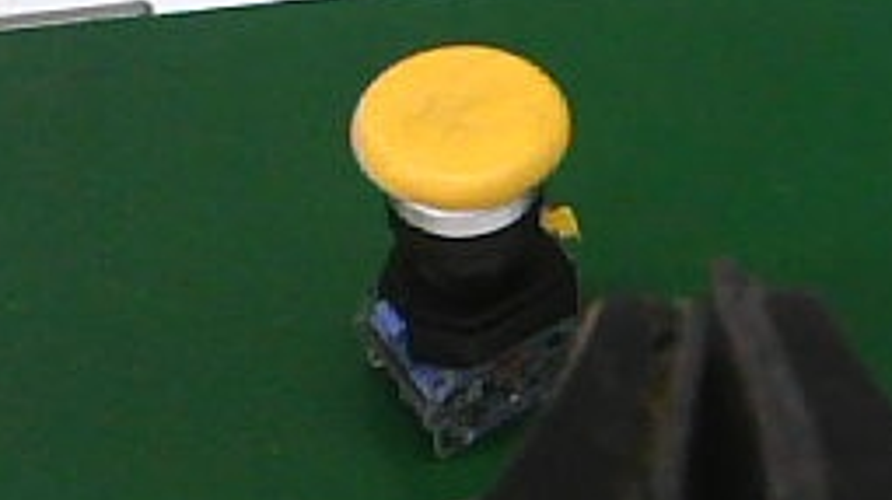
> Quick check: the yellow button located at (463, 127) wider than 20mm?
Yes.
> How far back from the lens is the yellow button located at (463, 127) in mm? Digits only.
297
